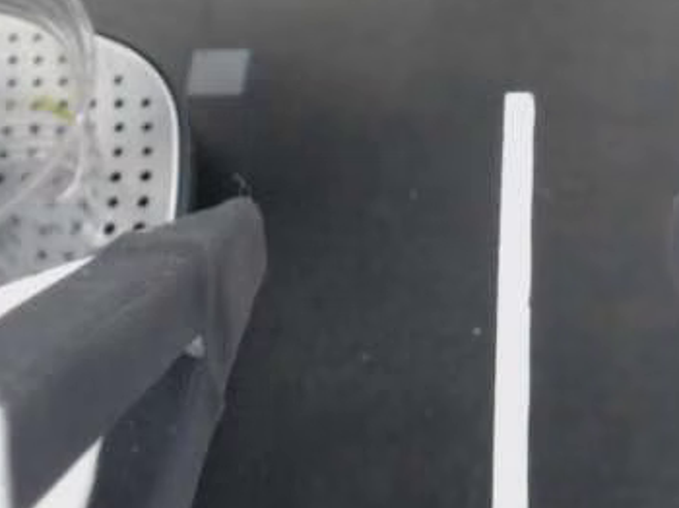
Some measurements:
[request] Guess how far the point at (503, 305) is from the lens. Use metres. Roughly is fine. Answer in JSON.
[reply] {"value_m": 0.39}
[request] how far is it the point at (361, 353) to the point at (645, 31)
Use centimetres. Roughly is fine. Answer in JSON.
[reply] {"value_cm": 15}
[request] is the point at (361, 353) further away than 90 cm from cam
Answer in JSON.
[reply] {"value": false}
